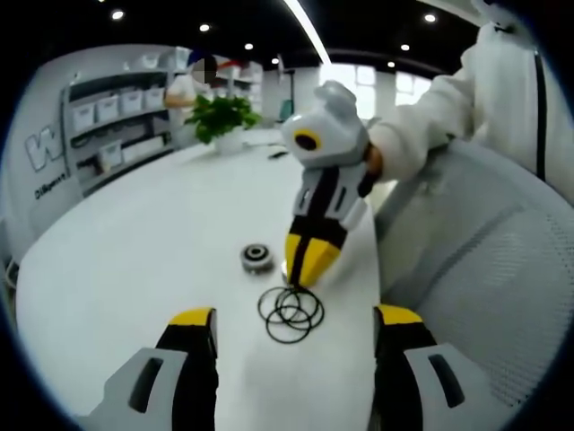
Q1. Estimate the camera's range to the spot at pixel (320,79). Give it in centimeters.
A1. About 389.3 centimetres

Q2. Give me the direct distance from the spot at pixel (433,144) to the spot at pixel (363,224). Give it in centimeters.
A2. About 18.2 centimetres

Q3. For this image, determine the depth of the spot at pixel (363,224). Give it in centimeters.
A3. About 31.3 centimetres

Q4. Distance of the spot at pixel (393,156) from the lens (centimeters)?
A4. About 19.9 centimetres

